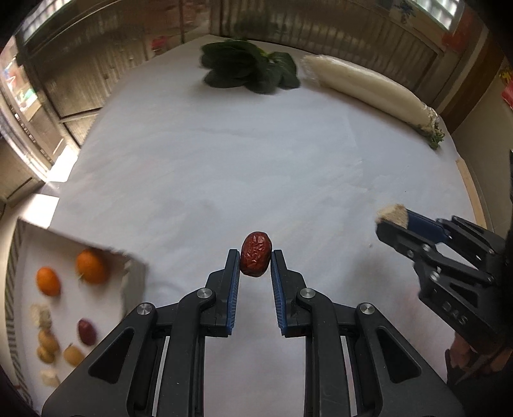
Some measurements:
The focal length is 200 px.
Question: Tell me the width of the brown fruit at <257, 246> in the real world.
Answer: 1.8 cm

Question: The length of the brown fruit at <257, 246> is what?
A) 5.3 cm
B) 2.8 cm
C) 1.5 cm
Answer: B)

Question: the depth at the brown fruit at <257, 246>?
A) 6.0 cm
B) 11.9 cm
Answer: B)

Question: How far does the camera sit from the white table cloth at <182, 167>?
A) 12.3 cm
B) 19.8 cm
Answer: B)

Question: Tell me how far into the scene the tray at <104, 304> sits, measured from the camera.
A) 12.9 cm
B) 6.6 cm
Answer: A)

